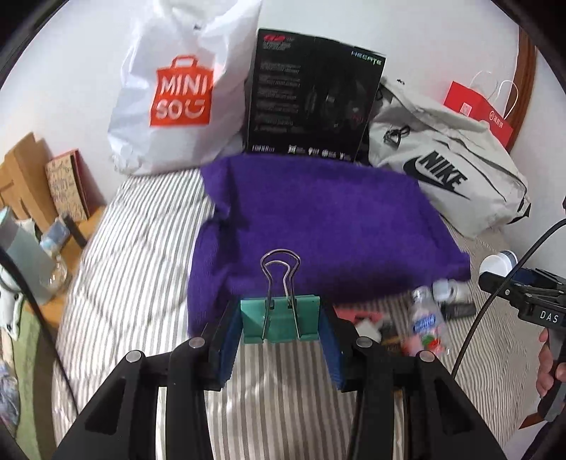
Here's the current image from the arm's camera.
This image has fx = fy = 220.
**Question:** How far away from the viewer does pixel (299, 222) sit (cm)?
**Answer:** Its depth is about 27.1cm.

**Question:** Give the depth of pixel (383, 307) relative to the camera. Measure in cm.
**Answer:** Roughly 21.3cm from the viewpoint.

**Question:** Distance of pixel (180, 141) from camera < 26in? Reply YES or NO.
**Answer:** YES.

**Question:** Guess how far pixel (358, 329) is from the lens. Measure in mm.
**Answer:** Somewhere near 171mm.

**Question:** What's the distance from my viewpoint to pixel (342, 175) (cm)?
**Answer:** Depth: 33.0cm.

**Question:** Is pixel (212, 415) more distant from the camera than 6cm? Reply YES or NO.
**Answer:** YES.

